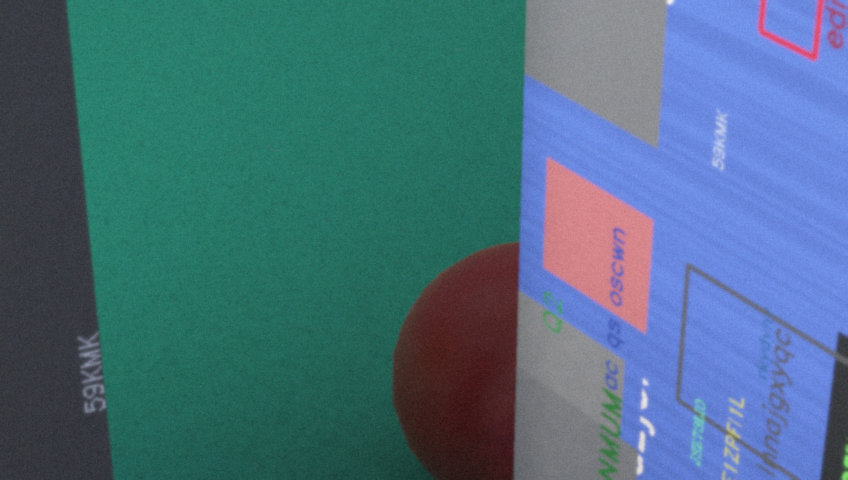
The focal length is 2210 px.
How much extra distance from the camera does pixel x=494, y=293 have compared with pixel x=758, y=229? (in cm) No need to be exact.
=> 12 cm
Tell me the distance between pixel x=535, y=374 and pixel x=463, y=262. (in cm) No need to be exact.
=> 8 cm
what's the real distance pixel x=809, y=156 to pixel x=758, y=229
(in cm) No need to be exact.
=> 2 cm
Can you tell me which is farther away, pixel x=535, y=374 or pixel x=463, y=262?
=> pixel x=463, y=262
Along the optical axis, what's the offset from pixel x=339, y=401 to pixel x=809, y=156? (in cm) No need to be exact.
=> -20 cm
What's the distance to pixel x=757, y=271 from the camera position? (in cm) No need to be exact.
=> 33 cm
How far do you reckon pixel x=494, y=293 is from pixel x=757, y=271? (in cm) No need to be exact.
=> 12 cm
